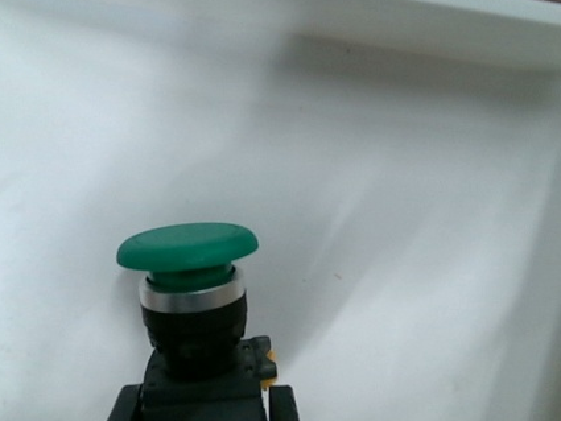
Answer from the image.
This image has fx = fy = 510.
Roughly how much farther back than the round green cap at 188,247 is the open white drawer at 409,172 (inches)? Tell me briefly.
Roughly 2.0 in farther from the camera.
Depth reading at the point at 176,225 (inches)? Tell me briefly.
Estimated at 6.8 in.
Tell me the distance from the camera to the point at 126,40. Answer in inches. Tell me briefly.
Maybe 6.2 in.
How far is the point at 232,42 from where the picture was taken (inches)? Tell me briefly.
That's 6.6 in.
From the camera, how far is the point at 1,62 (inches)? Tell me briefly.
About 5.7 in.
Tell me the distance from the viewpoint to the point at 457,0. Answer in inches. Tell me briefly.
It's about 4.7 in away.
